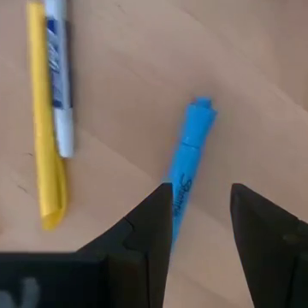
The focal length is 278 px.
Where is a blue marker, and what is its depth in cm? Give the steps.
Location: (189, 162)
Endpoints: (170, 167), (195, 176)
Size in pixels = sqrt((195 - 170)^2 + (176 - 167)^2) = 27 px
True size ≈ 1.6 cm
Distance from the camera = focal length * true size / size in pixels = 278 * 1.6 / 27 = 16.5 cm
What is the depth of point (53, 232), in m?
0.189
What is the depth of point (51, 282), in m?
0.034
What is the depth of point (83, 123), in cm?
17.1
